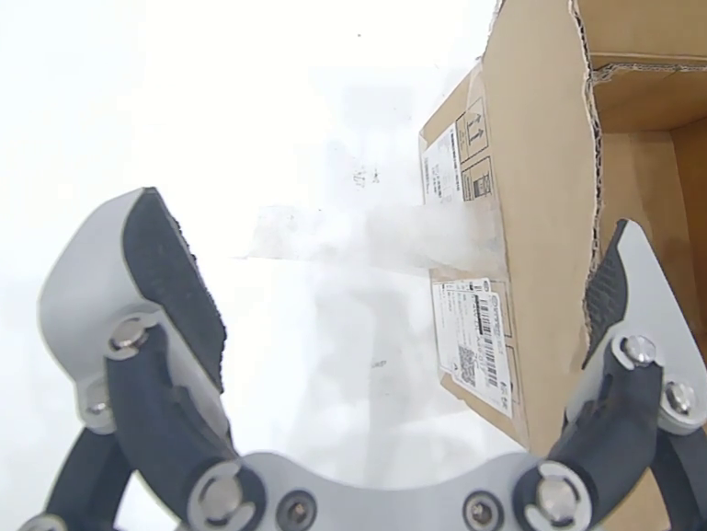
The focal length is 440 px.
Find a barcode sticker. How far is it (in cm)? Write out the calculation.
Location: (470, 328)
Edge pixels: (464, 281), (477, 396)
Apparent size = sqrt((477 - 464)^2 + (396 - 281)^2) = 116 px
Real size ≈ 7.6 cm
Depth = focal length * real size / apparent size = 440 * 7.6 / 116 = 28.8 cm
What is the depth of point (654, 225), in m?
0.464
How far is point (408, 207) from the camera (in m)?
0.409
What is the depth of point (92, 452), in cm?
7.9
